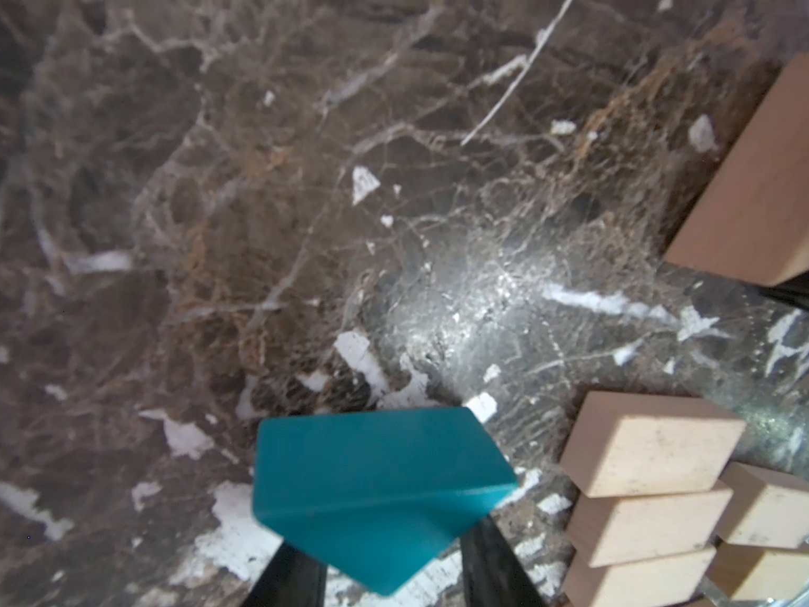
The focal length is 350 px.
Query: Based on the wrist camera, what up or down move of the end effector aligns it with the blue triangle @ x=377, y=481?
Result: You need 27 millimeters up.
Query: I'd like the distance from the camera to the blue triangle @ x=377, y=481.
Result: Its depth is about 73 millimeters.
